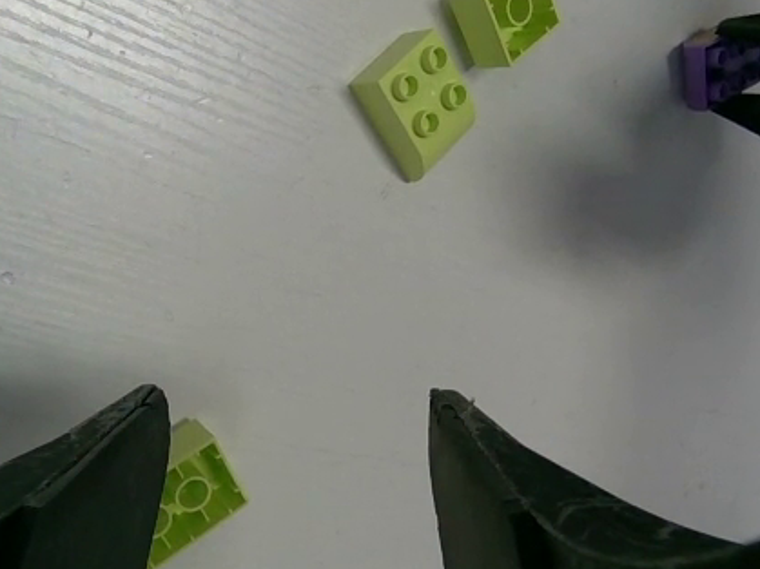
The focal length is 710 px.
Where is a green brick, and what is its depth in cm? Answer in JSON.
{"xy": [414, 98], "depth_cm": 25.4}
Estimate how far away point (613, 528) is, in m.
0.076
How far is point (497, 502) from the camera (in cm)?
8.7
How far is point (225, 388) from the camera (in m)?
0.267
